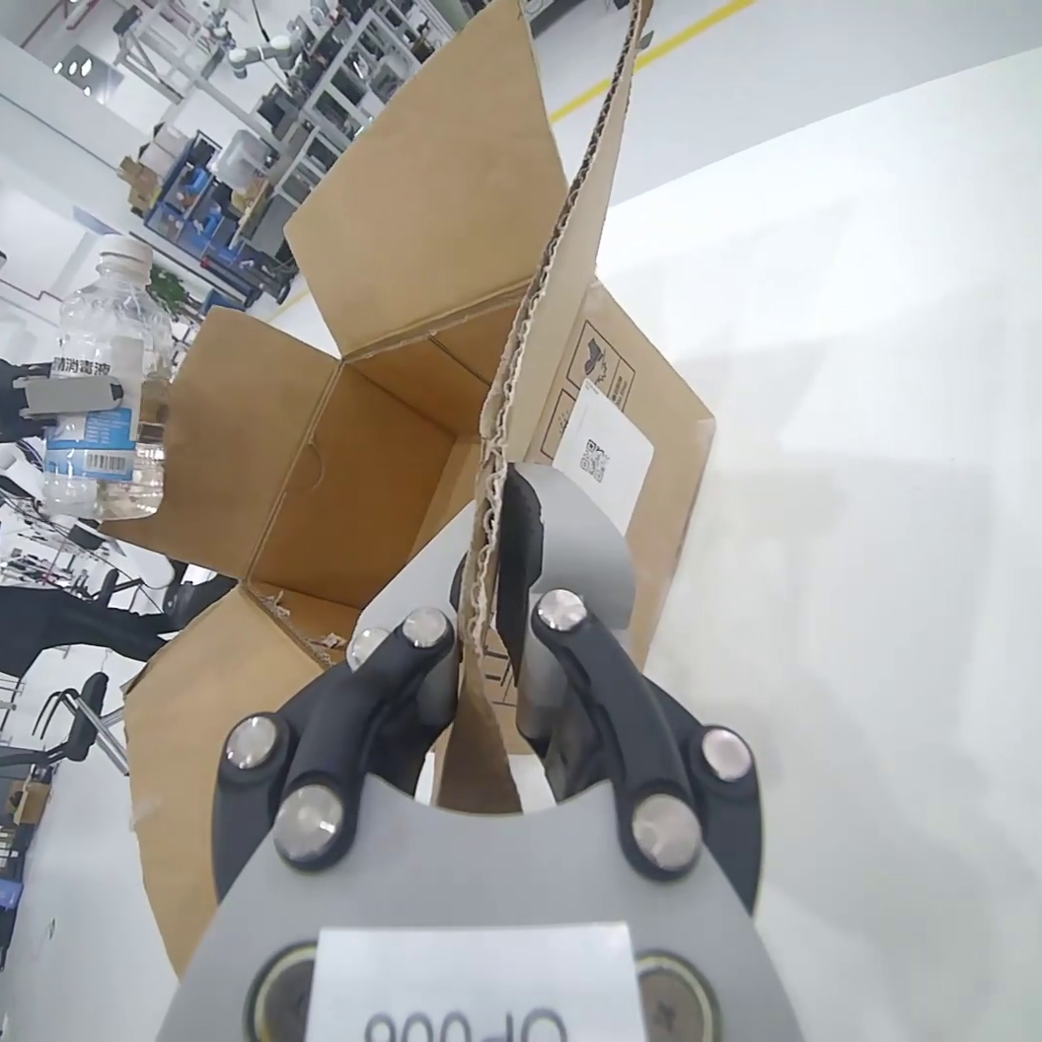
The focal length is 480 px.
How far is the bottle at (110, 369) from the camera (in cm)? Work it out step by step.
Actual span ≈ 18.5 cm
Edge pixels: (100, 519), (120, 236)
Span in the image = sqrt((120 - 100)^2 + (519 - 236)^2) = 284 px
Distance = focal length * actual span / span in the image = 480 * 18.5 / 284 = 31.3 cm
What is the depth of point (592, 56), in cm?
205.3
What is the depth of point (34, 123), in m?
3.959
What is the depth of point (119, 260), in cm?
29.6
